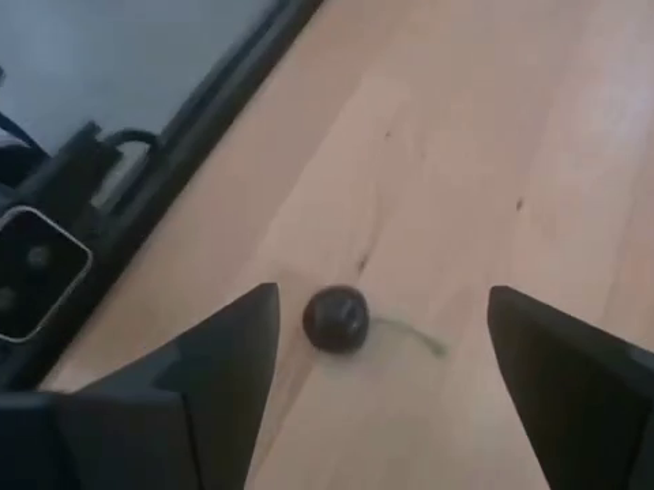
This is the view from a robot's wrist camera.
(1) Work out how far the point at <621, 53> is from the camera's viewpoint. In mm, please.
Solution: Roughly 230 mm.
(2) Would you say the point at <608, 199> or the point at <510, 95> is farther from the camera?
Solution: The point at <510, 95>.
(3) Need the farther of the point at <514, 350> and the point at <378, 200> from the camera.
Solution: The point at <378, 200>.
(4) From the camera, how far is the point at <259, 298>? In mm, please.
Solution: Roughly 96 mm.
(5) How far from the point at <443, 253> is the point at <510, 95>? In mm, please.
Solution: Roughly 98 mm.
